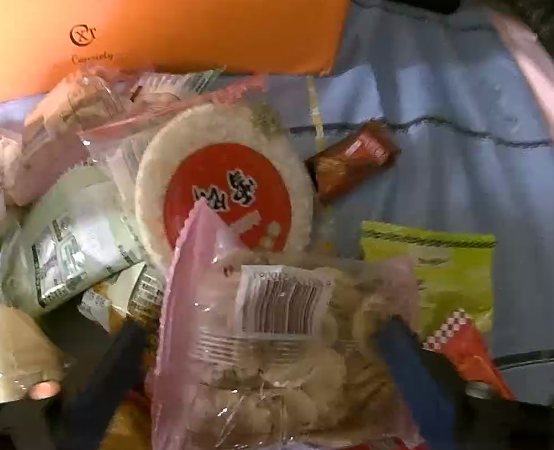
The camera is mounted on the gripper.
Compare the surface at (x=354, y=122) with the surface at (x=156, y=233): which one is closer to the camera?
surface at (x=156, y=233)

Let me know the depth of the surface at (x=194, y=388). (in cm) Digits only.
9.2

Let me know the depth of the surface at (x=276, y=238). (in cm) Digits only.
12.2

